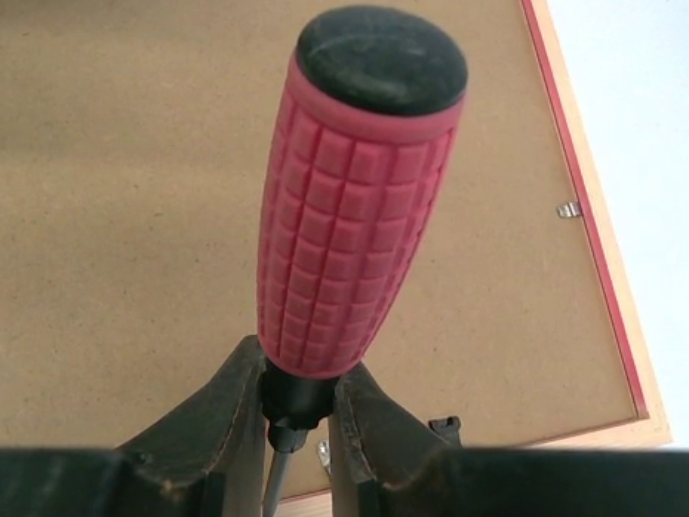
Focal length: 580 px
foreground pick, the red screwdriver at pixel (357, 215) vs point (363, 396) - the red screwdriver at pixel (357, 215)
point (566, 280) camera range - 0.32 meters
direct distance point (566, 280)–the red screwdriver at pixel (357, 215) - 0.27 meters
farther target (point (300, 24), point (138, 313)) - point (300, 24)
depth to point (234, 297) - 0.21 meters
